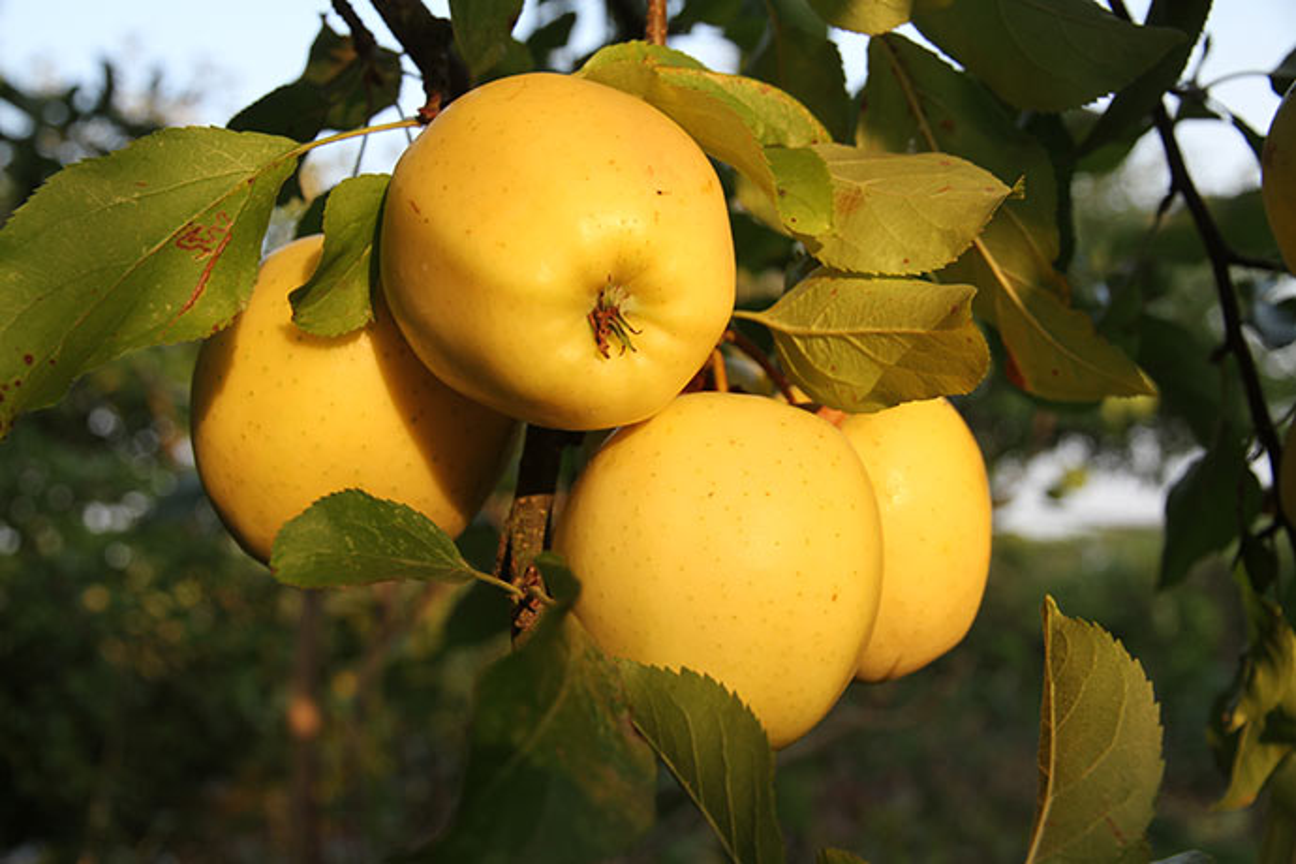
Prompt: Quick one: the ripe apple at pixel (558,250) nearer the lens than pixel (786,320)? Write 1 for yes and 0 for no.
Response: 1

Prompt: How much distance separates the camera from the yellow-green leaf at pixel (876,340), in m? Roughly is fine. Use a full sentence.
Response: The estimated depth of the yellow-green leaf at pixel (876,340) from the camera is 0.35 meters.

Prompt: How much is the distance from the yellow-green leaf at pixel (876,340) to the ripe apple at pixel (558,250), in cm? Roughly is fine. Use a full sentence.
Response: In the real scene, the yellow-green leaf at pixel (876,340) and the ripe apple at pixel (558,250) are separated by 8 centimeters, point to point.

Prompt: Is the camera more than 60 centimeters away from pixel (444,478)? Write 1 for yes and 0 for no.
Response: 0

